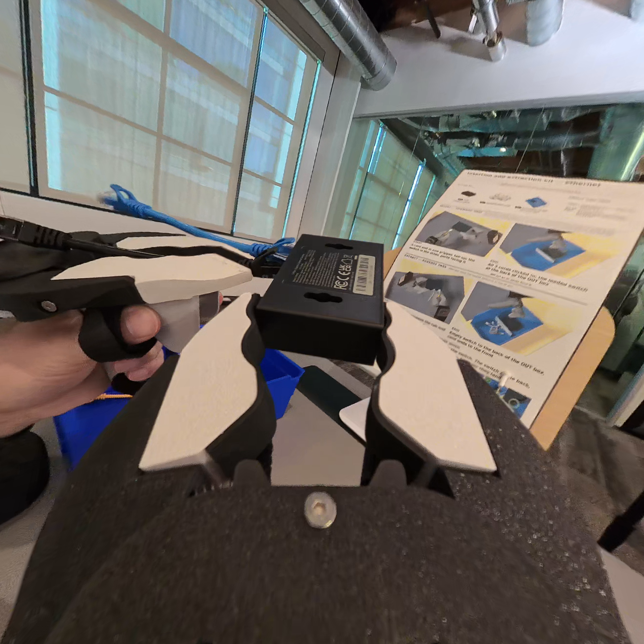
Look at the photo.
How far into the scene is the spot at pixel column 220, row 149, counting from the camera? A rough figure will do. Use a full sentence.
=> The distance between the lens and the spot at pixel column 220, row 149 is 9 ft.
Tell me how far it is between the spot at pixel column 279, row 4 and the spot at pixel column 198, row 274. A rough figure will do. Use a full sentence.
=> The direct distance between the spot at pixel column 279, row 4 and the spot at pixel column 198, row 274 works out to 12 ft.
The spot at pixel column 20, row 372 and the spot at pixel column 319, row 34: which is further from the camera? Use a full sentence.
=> Looking at the spot at pixel column 20, row 372 and the spot at pixel column 319, row 34, the one further back is the spot at pixel column 319, row 34.
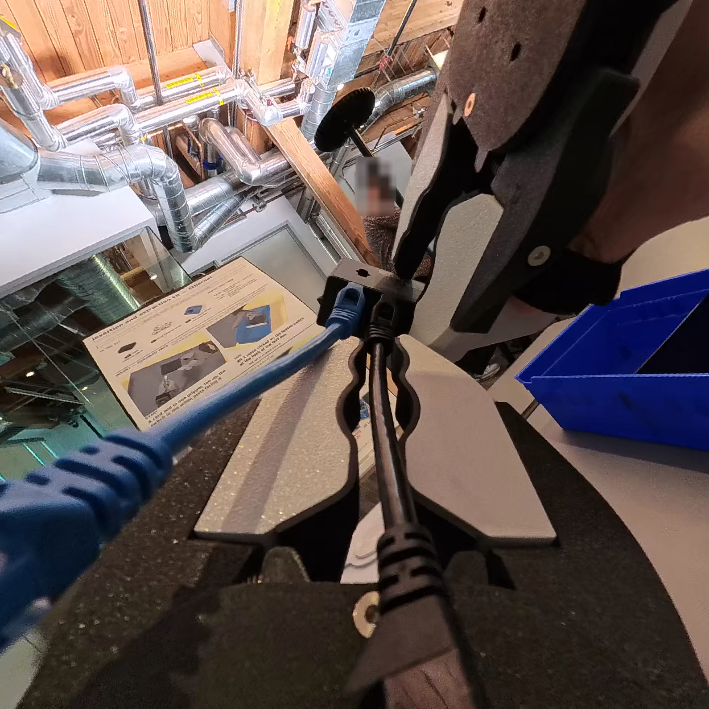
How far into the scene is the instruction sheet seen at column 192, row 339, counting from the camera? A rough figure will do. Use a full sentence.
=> The distance between the lens and the instruction sheet seen at column 192, row 339 is 2 ft.
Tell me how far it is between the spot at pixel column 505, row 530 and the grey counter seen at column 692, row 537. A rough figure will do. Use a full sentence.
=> The direct distance between the spot at pixel column 505, row 530 and the grey counter seen at column 692, row 537 works out to 1 ft.
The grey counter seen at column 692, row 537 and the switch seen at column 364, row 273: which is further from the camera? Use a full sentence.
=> Looking at the grey counter seen at column 692, row 537 and the switch seen at column 364, row 273, the one further back is the grey counter.
